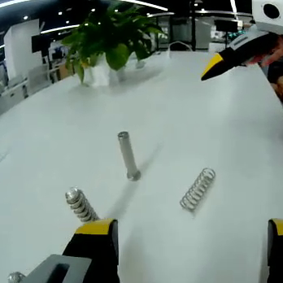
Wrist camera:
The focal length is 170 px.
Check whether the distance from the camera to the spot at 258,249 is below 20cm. yep
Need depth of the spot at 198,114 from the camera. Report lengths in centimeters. I'd say 32.2cm.
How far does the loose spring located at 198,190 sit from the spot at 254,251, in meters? Best guess: 0.085m.
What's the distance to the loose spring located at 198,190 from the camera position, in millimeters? 166mm from the camera.
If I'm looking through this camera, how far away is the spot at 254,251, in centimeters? Approximately 10.1cm.
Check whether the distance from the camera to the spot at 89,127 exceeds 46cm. nope
